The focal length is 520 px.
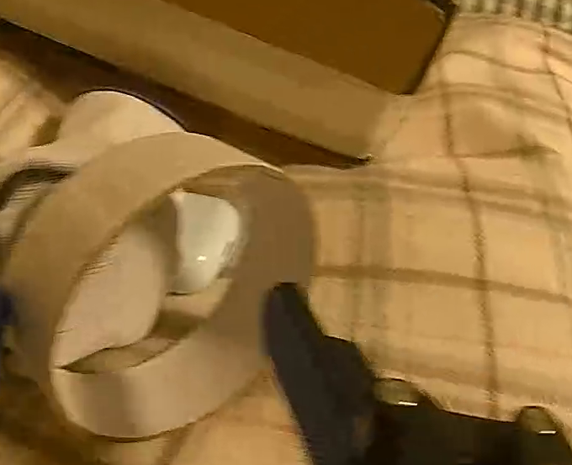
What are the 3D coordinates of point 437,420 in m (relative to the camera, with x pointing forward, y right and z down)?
(0.082, 0.027, 0.032)

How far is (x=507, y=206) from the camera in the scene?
0.742 ft

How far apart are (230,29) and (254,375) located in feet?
0.46

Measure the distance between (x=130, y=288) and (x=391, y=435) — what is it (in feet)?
0.33

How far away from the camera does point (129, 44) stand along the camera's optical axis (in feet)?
0.73

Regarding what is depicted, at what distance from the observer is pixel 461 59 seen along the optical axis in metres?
0.33

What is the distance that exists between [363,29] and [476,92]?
5.12 inches

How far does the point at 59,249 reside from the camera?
9.8cm

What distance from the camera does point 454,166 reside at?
25.0 centimetres

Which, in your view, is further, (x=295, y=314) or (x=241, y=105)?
(x=241, y=105)

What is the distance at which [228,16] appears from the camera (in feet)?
0.67

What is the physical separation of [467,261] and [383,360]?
0.203 ft

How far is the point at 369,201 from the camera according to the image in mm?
226

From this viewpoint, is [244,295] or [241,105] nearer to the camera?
[244,295]

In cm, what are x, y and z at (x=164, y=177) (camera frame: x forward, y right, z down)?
(10.5, -2.5, -1.1)

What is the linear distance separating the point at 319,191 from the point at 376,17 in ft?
0.26

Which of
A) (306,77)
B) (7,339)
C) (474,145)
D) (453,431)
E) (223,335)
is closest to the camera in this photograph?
(453,431)

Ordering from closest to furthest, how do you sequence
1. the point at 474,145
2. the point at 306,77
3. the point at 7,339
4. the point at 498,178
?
the point at 7,339 → the point at 306,77 → the point at 498,178 → the point at 474,145

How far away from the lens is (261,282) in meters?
0.16

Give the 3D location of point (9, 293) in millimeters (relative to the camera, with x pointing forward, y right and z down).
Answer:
(101, -59, 15)

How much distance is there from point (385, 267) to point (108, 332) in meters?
0.10

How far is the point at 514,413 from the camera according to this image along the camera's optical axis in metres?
0.15

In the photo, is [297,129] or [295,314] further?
[297,129]
